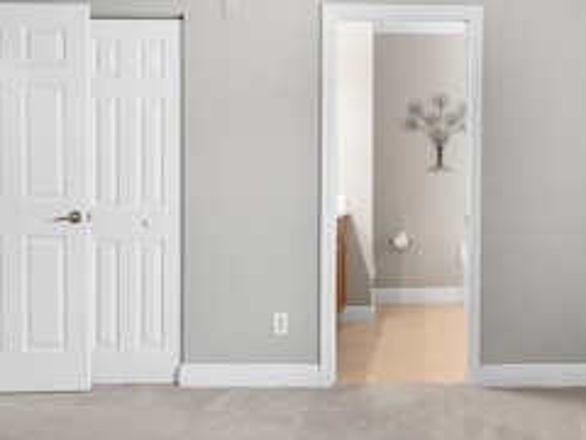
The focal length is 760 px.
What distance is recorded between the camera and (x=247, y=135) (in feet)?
14.5

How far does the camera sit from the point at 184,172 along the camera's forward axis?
14.7ft

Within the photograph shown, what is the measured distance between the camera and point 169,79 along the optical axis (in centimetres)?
447

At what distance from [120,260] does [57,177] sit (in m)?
0.57

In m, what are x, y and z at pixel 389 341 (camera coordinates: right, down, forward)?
(0.73, 0.89, 5.60)

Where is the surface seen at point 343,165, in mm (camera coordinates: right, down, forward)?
(465, -489, 6701)

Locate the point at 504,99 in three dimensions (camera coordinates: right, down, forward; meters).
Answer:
(1.21, -0.69, 4.16)

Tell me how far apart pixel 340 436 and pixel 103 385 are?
5.35ft

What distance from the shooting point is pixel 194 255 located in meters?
4.49

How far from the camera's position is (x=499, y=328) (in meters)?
4.24

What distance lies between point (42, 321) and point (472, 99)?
266 cm

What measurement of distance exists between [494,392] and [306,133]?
180cm

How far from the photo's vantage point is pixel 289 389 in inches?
173

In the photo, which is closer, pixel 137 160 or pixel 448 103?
pixel 137 160

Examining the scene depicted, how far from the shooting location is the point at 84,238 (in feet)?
14.6

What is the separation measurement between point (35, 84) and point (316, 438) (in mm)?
2455

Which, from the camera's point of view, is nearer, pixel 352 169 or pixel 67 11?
pixel 67 11

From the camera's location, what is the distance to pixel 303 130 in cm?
435

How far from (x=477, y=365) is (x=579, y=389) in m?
0.60

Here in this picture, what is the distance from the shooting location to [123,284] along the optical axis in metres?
4.58

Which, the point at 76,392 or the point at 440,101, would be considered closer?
the point at 76,392
